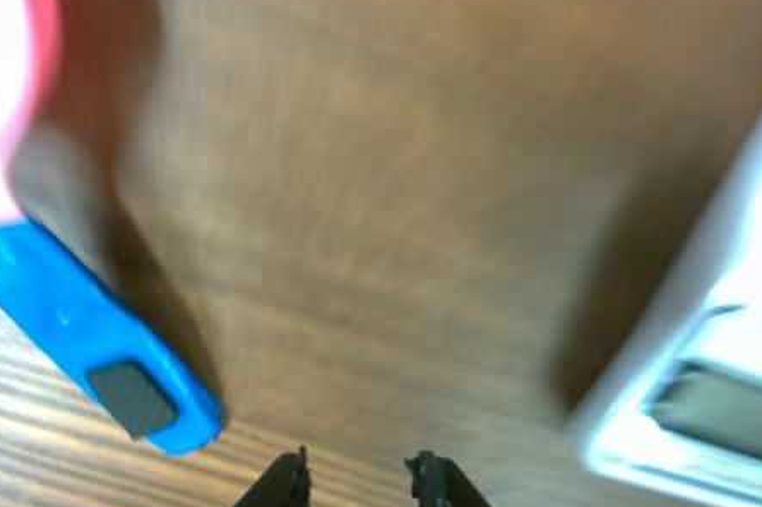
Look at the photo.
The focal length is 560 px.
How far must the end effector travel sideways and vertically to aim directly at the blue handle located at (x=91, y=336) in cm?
6.7 cm to the left, 0.3 cm up

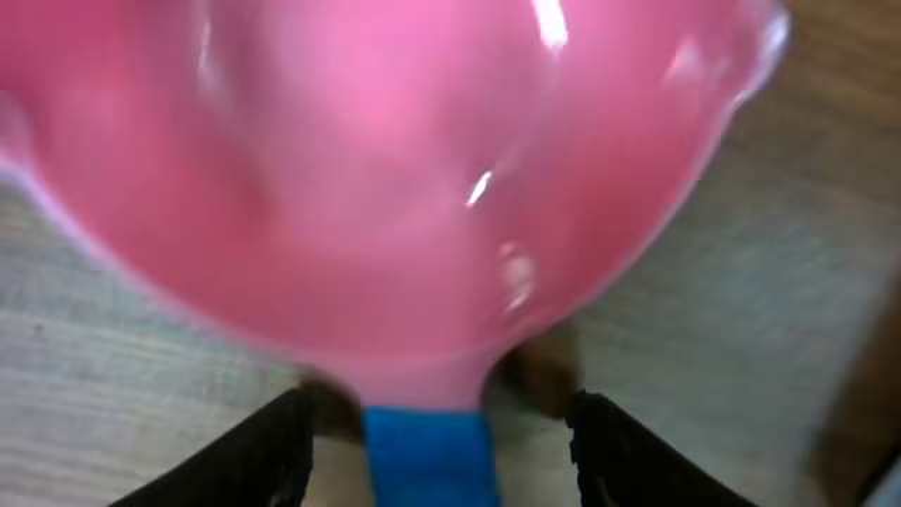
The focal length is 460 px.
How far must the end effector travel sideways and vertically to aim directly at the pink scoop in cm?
1.2 cm to the left, 4.8 cm up

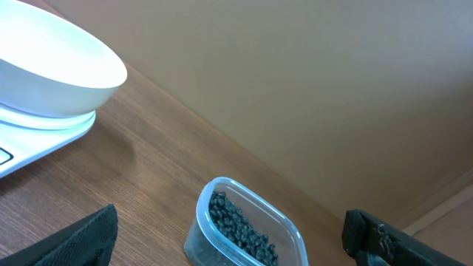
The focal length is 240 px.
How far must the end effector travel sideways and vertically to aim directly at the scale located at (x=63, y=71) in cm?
24.5 cm to the left, 1.0 cm up

